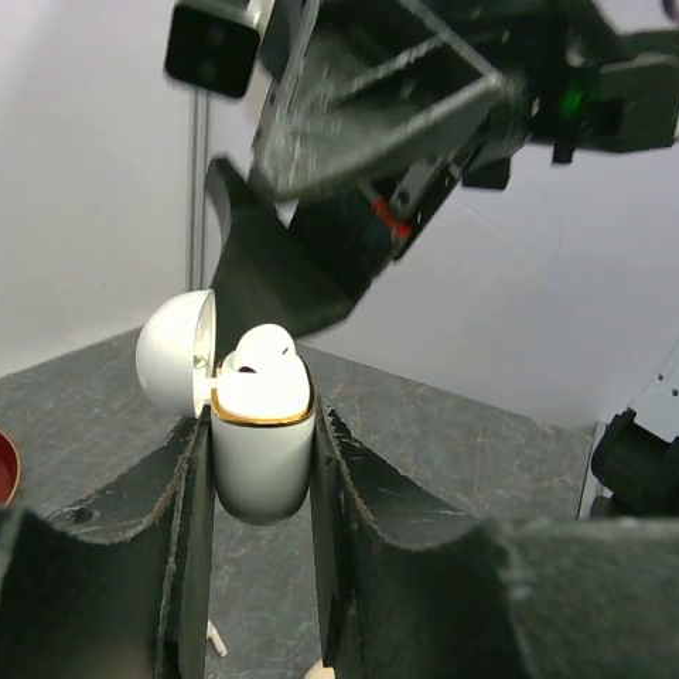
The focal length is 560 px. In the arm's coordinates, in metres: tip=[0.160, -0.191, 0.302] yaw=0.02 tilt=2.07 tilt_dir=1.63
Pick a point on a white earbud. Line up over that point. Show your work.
White earbud: at (268, 347)
Where the gripper would land: (266, 411)
Gap right in the picture ≈ -0.001 m
Gap up in the picture ≈ -0.005 m, ignoring height (the point only appears above the landing spot because of the viewpoint)
Picture right, in the arm's axes = (cos(yaw), sin(yaw)) = (cos(0.02), sin(0.02)) = (1.000, 0.020)
Picture up, in the arm's axes = (-sin(yaw), cos(yaw)) = (-0.020, 1.000)
Move = gap right * picture right + gap up * picture up = -0.001 * (1.000, 0.020) + (-0.005) * (-0.020, 1.000) = (-0.001, -0.005) m
New position = tip + move = (0.160, -0.191) + (-0.001, -0.005) = (0.159, -0.196) m
Length of the move = sqrt((-0.001)^2 + (-0.005)^2) = 0.005 m
Lined up before moving (within 0.02 m)? 0.005 < 0.02, so yes
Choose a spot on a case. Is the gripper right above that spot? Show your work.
Case: at (262, 450)
Where the gripper would land: (266, 411)
Gap right in the picture ≈ -0.001 m
Gap up in the picture ≈ -0.028 m
Picture right, in the arm's axes = (cos(yaw), sin(yaw)) = (cos(0.02), sin(0.02)) = (1.000, 0.020)
Picture up, in the arm's axes = (-sin(yaw), cos(yaw)) = (-0.020, 1.000)
Move = gap right * picture right + gap up * picture up = -0.001 * (1.000, 0.020) + (-0.028) * (-0.020, 1.000) = (0.000, -0.028) m
New position = tip + move = (0.160, -0.191) + (0.000, -0.028) = (0.160, -0.219) m
Length of the move = sqrt(0.000^2 + (-0.028)^2) = 0.028 m
Lined up (within 0.02 m)? 0.028 >= 0.02, so no
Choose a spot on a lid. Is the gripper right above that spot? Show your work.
Lid: at (173, 355)
Where the gripper would land: (266, 411)
Gap right in the picture ≈ -0.023 m
Gap up in the picture ≈ -0.012 m, ignoring height (the point only appears above the landing spot because of the viewpoint)
Picture right, in the arm's axes = (cos(yaw), sin(yaw)) = (cos(0.02), sin(0.02)) = (1.000, 0.020)
Picture up, in the arm's axes = (-sin(yaw), cos(yaw)) = (-0.020, 1.000)
Move = gap right * picture right + gap up * picture up = -0.023 * (1.000, 0.020) + (-0.012) * (-0.020, 1.000) = (-0.023, -0.012) m
New position = tip + move = (0.160, -0.191) + (-0.023, -0.012) = (0.137, -0.203) m
Length of the move = sqrt((-0.023)^2 + (-0.012)^2) = 0.026 m
Lined up (within 0.02 m)? 0.026 >= 0.02, so no
